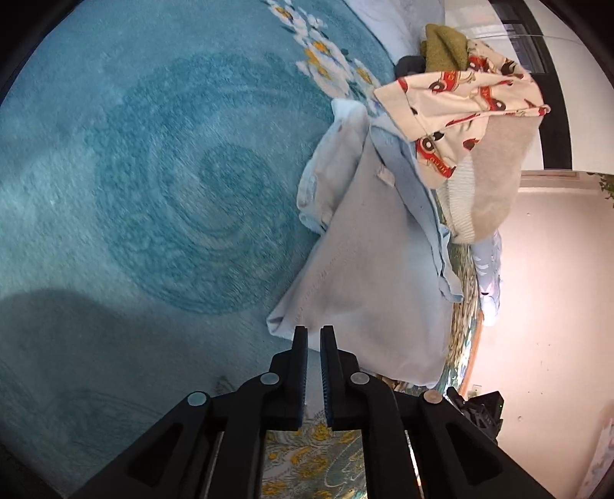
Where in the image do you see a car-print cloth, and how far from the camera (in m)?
(461,104), 0.195 m

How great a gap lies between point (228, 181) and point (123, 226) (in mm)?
60

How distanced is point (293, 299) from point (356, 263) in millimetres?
46

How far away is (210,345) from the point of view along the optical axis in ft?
0.35

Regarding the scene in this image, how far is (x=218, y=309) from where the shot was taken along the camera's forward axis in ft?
0.37

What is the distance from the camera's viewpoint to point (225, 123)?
0.366 ft

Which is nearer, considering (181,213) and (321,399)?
(181,213)

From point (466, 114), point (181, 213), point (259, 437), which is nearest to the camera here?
point (259, 437)

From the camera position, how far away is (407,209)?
0.640ft

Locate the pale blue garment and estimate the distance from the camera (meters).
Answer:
[368, 276], 0.158 meters

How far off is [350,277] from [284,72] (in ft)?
0.56

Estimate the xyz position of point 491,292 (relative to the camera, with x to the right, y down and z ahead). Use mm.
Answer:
(684, 90, 696)

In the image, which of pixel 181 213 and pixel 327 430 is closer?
pixel 181 213

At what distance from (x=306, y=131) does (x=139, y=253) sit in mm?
139

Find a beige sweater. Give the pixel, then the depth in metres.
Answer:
[499, 173], 0.267 metres

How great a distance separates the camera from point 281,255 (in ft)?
0.46

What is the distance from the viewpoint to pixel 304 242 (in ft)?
0.50

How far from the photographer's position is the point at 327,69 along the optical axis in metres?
0.17

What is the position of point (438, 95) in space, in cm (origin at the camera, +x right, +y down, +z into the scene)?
(15.7, -21.4, 19.9)

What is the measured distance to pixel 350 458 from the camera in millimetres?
198
